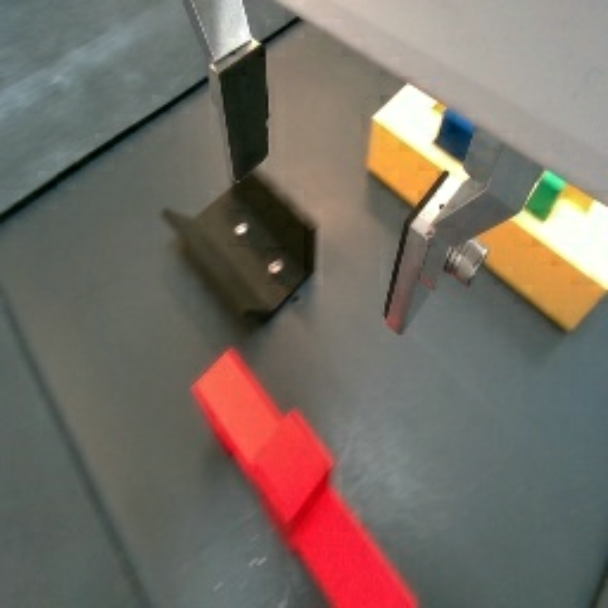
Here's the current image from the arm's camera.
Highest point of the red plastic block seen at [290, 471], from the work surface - 0.101 m.
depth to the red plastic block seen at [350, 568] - 0.195 m.
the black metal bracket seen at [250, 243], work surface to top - 0.043 m.
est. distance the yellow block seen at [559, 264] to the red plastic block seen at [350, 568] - 0.252 m.
